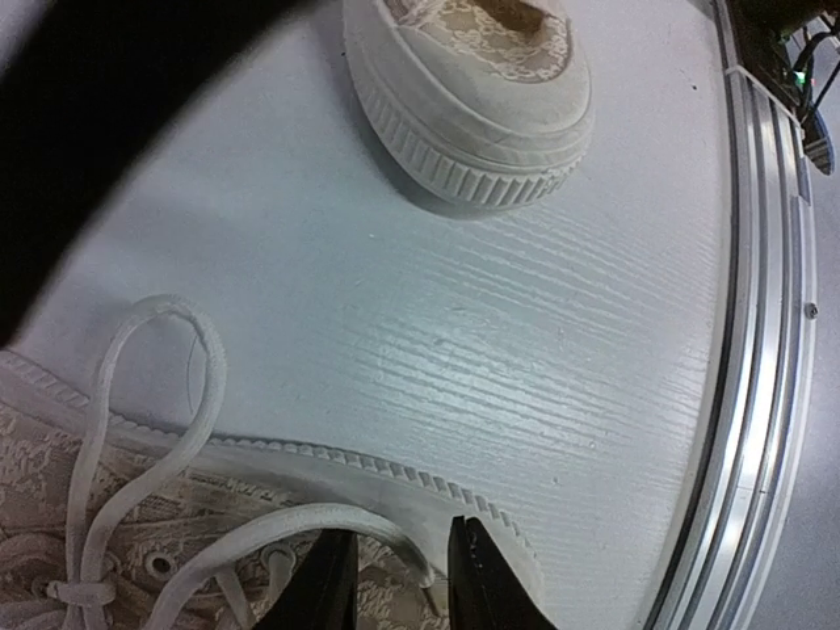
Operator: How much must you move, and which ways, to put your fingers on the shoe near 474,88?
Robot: right: 2.0 cm, up: 9.4 cm, forward: 8.3 cm
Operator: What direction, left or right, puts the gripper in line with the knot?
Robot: left
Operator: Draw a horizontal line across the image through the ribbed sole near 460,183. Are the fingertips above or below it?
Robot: below
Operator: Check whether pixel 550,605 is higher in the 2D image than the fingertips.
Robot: no
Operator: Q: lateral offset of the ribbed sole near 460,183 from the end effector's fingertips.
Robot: right: 1.7 cm
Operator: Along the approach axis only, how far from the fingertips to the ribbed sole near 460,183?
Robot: 9.0 cm
